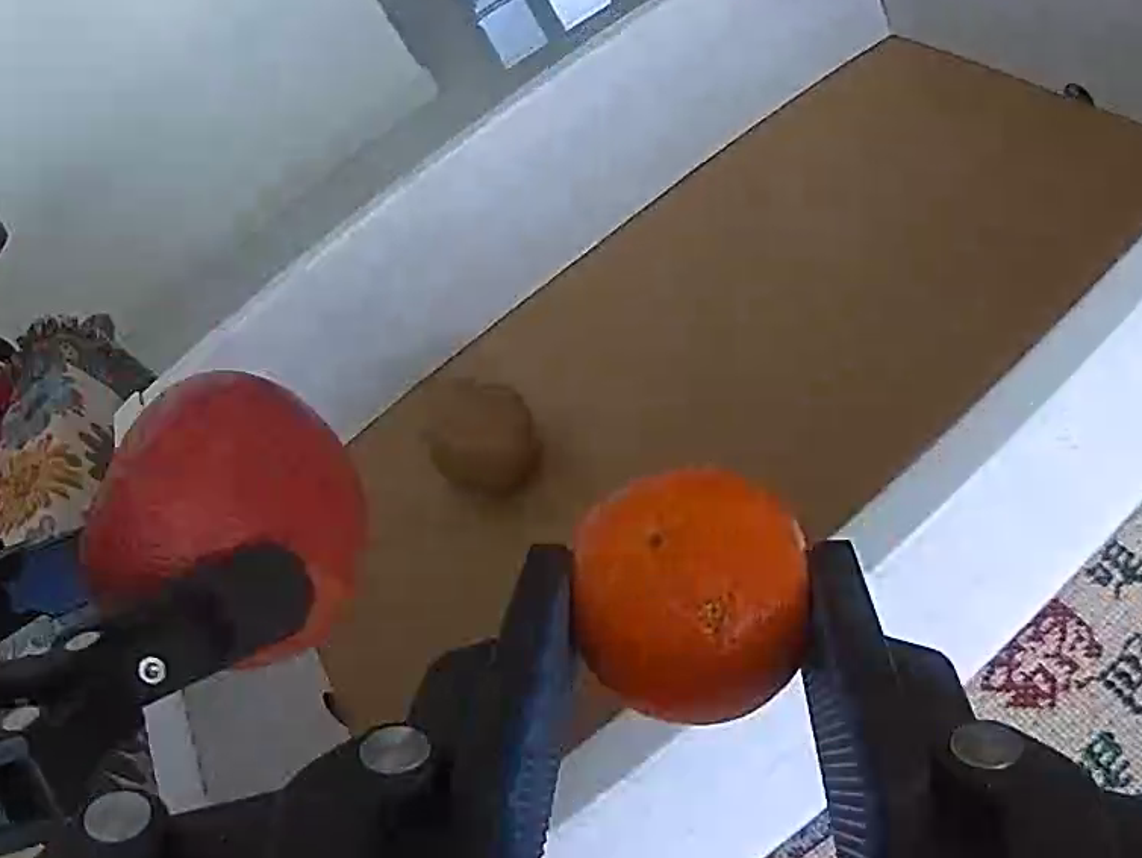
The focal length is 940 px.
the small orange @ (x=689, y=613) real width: 1.1 inches
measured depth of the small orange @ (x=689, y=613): 4.2 inches
